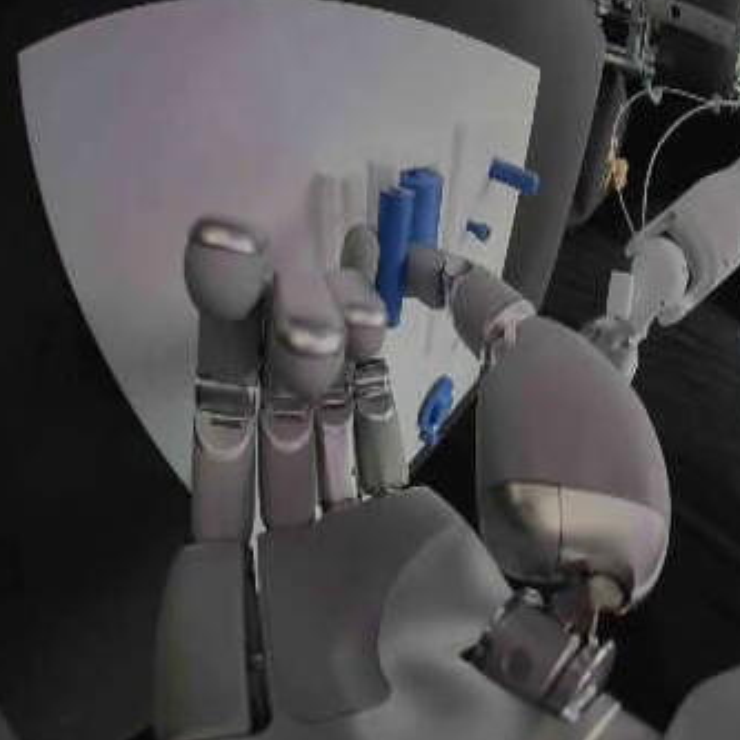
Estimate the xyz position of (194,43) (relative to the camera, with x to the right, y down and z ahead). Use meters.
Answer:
(-0.066, -0.088, 0.069)

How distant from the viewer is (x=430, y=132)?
0.526 feet

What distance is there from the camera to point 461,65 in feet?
0.487

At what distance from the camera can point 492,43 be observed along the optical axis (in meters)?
0.159

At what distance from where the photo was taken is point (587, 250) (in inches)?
72.06

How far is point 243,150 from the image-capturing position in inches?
4.00

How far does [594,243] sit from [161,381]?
2.783 metres

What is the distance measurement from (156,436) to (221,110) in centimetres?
12.1

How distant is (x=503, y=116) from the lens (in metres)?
0.203

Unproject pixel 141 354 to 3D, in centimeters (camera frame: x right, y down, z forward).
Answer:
(-9.8, -0.2, 10.8)

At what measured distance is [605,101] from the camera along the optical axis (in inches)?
30.63

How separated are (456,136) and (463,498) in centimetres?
76.0

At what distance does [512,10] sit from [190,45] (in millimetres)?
250

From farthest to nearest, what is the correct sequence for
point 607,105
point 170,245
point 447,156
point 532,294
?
point 607,105 > point 532,294 > point 447,156 > point 170,245

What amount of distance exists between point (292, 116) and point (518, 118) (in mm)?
240

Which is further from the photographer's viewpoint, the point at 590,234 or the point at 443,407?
the point at 590,234

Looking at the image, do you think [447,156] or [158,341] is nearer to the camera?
[158,341]

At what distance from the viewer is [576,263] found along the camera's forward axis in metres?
1.665

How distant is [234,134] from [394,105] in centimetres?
8.9

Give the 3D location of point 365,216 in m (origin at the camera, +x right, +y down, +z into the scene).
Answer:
(-0.003, -0.069, 0.158)

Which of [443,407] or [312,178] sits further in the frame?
[443,407]

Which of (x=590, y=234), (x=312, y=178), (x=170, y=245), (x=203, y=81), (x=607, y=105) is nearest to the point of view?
(x=203, y=81)

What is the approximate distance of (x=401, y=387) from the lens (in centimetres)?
28.6
